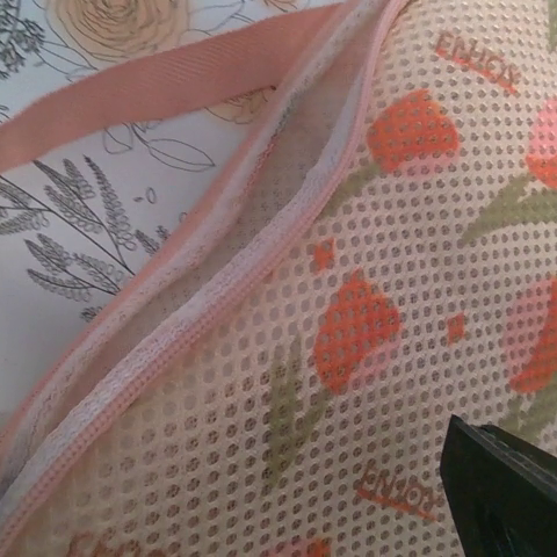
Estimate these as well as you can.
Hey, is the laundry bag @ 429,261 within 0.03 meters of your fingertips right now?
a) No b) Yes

a) No

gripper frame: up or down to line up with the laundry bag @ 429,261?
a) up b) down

a) up

